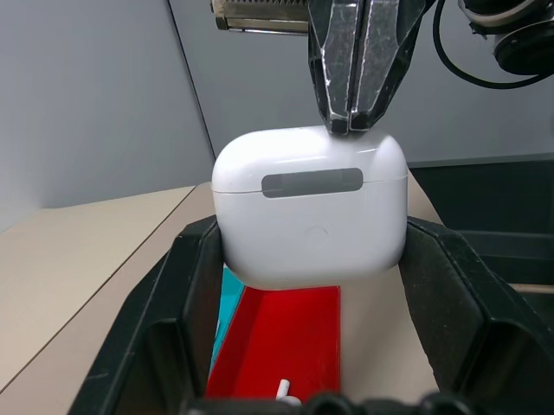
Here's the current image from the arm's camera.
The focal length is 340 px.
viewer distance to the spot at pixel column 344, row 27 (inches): 3.3
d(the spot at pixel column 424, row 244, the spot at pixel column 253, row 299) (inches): 9.8
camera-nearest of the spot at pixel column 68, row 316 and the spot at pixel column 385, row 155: spot at pixel column 385, row 155
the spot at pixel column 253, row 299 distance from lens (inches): 12.3
